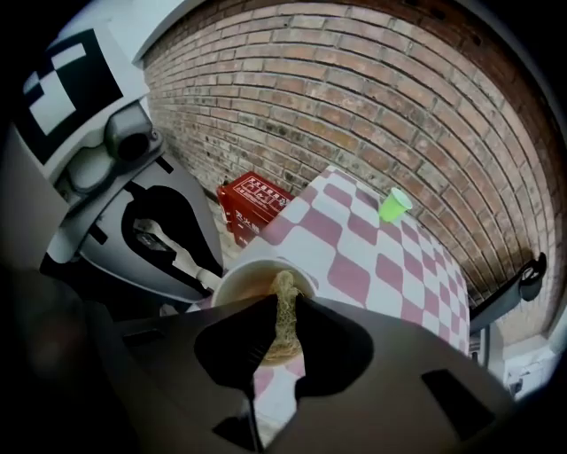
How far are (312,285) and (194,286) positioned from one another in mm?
101

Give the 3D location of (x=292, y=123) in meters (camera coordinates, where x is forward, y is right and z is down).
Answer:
(0.425, 0.025, -0.393)

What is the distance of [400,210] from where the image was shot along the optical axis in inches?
11.29

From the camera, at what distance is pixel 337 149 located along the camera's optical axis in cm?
40.8

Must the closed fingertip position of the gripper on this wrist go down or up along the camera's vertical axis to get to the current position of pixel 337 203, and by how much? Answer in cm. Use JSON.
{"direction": "up", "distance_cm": 11.9}

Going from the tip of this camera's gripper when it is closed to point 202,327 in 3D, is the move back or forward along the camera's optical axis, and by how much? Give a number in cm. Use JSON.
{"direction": "back", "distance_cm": 6.3}

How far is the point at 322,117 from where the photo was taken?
1.187 ft

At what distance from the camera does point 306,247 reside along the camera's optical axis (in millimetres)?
236

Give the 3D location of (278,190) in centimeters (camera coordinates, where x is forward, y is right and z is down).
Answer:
(63.5, -3.5, -18.9)

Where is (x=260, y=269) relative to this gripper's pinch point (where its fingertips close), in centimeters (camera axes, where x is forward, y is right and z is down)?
(1.9, -1.7, -1.5)

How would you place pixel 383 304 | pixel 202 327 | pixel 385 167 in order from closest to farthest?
1. pixel 202 327
2. pixel 383 304
3. pixel 385 167

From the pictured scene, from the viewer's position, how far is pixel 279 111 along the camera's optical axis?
0.41 meters

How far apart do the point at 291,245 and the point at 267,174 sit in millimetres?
528

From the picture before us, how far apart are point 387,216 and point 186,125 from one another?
1.34 metres

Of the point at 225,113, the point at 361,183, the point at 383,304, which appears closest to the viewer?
the point at 383,304

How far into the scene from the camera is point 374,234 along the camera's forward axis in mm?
294

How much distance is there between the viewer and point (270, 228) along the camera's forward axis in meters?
0.24

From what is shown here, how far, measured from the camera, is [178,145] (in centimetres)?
95.7

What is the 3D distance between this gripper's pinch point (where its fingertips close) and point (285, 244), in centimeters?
12.8

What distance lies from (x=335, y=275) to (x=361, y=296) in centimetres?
6.1

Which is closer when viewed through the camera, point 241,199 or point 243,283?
point 243,283

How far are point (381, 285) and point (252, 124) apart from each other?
73.3 cm

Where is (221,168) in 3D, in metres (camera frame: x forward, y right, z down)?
(0.825, -0.439, -0.413)

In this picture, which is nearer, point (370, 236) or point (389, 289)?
point (389, 289)

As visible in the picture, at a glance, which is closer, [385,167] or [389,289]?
[389,289]

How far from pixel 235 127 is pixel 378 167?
66.7cm

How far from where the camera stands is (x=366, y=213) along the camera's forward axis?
33.3 centimetres
